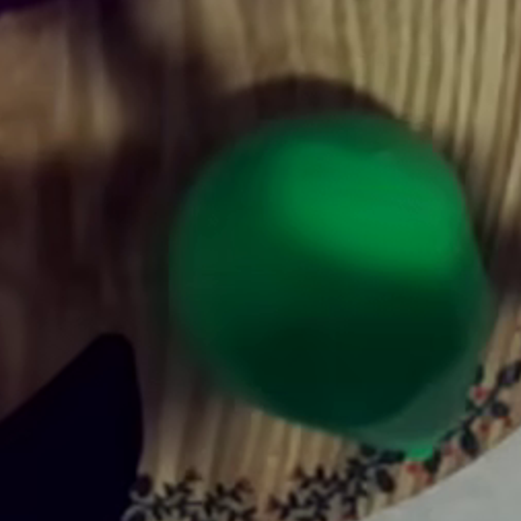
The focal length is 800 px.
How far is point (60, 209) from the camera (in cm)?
19.8
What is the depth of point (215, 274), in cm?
14.9
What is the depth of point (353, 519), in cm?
21.8
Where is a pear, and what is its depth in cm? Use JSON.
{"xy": [326, 268], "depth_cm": 14.3}
